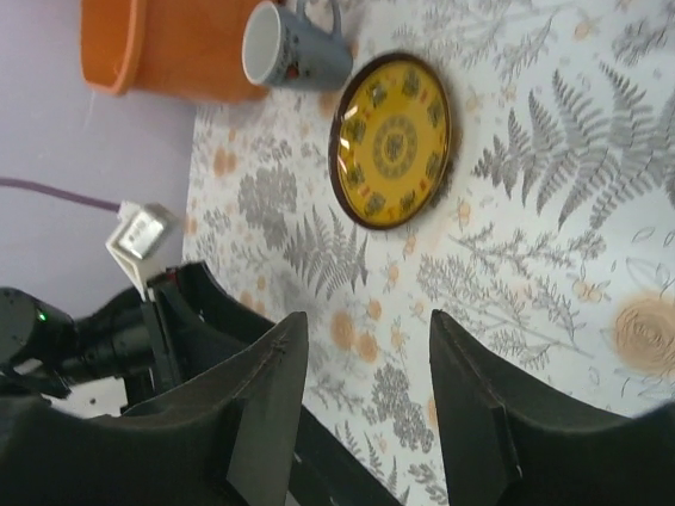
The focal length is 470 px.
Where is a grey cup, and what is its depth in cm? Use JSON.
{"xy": [291, 43], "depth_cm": 39.7}
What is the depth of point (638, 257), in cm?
26.7
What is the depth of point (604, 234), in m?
0.281
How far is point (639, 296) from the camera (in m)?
0.267
